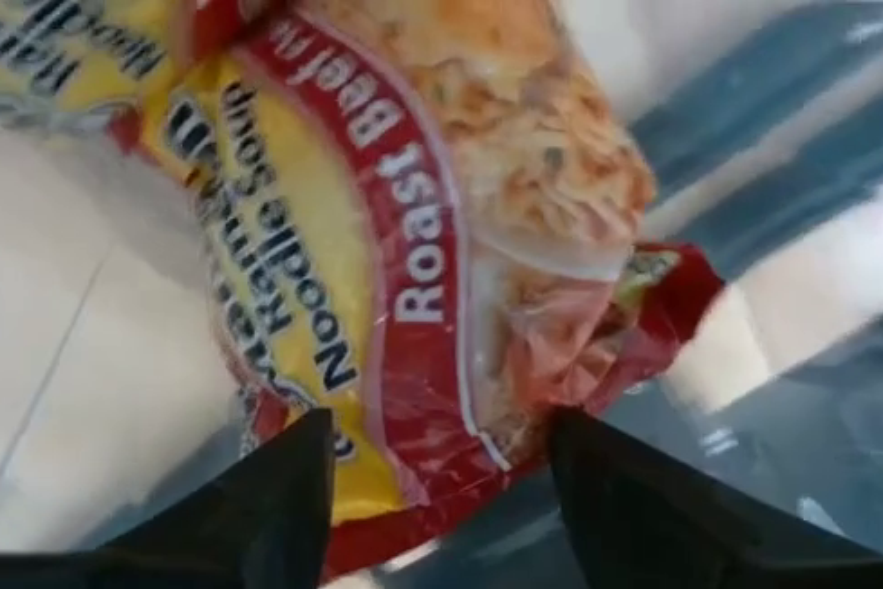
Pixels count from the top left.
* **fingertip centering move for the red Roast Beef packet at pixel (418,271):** Left: 0.3 inches and up: 1.2 inches.
